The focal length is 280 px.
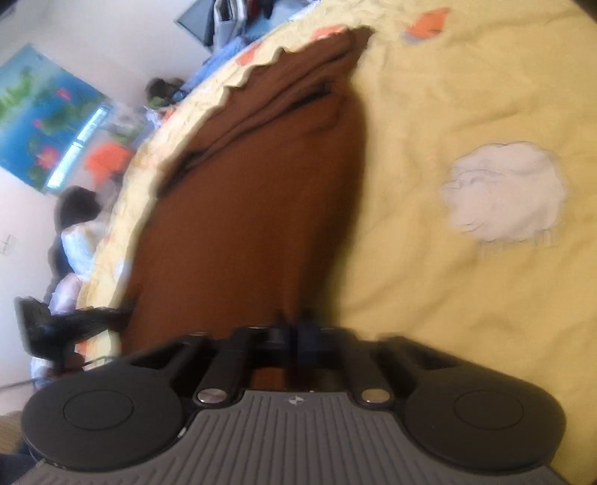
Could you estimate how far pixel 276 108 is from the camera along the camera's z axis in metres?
0.287

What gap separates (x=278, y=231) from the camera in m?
0.199

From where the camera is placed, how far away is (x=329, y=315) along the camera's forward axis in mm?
149

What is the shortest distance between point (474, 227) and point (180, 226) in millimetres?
315

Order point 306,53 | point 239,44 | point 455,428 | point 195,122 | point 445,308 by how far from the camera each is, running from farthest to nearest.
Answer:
1. point 239,44
2. point 195,122
3. point 306,53
4. point 445,308
5. point 455,428

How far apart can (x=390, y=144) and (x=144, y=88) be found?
341.5 centimetres

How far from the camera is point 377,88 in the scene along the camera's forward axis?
202 millimetres

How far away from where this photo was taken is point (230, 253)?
0.747 ft

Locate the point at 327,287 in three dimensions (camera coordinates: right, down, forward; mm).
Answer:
(18, 21, 156)

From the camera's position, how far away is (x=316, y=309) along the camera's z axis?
150mm

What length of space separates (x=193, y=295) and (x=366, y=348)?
19.3 centimetres

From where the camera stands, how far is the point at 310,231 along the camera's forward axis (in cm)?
17.2

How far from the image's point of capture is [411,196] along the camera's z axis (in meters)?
0.144

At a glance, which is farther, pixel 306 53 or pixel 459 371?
pixel 306 53

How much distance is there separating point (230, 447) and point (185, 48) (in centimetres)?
319.2

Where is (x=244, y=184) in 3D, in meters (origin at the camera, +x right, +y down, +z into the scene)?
(-0.050, -0.064, 0.263)

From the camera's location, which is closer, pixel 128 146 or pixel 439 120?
pixel 439 120

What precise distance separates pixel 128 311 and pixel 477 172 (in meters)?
0.407

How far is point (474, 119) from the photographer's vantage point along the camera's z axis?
0.431 ft

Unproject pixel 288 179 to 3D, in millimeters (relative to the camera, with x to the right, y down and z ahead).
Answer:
(-5, -56, 217)

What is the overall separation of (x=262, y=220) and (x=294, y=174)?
0.147 feet

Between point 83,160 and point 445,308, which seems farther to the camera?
point 83,160

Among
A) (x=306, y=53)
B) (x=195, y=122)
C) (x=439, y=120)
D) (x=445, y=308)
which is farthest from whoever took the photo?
(x=195, y=122)
